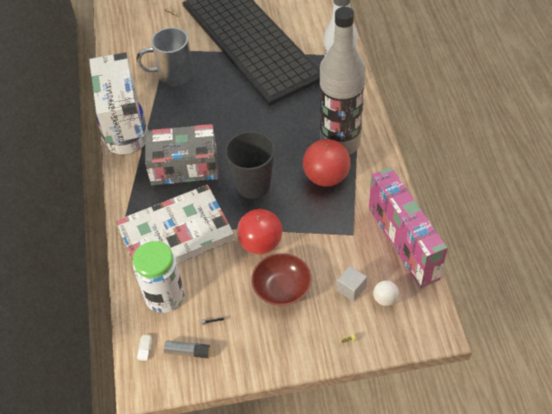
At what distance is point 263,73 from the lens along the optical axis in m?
1.553

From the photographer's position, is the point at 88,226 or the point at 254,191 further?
the point at 88,226

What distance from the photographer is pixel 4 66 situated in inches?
66.57

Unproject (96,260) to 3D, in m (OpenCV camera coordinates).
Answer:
(-0.515, 0.152, 2.259)

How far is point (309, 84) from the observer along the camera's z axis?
5.063 feet

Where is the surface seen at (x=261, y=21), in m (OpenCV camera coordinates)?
(-0.030, -0.387, 1.645)

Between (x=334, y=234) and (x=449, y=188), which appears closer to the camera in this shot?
(x=334, y=234)

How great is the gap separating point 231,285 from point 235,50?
0.538 m

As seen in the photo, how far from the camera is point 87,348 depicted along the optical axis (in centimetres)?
206.5

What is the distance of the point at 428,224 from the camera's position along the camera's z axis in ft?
4.034

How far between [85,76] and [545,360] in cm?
172.5

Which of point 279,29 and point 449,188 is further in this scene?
point 449,188

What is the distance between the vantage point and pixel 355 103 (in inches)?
52.81

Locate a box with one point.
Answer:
(181,154)

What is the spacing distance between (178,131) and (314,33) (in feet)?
1.351

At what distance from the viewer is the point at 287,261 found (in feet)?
4.253

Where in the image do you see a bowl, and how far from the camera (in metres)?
(281, 279), 1.291 metres

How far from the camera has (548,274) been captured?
2164mm

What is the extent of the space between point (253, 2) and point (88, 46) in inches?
50.12
